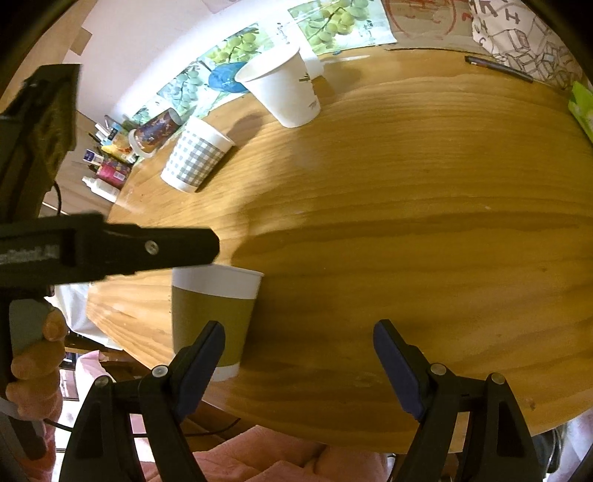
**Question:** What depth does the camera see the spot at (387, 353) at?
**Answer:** Somewhere near 9.4 cm.

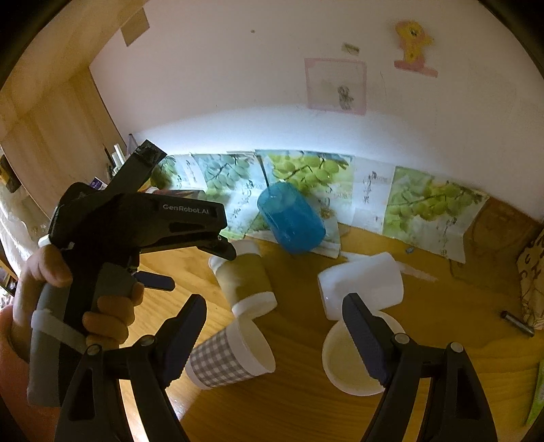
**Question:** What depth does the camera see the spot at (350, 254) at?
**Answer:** Somewhere near 28.9 cm.

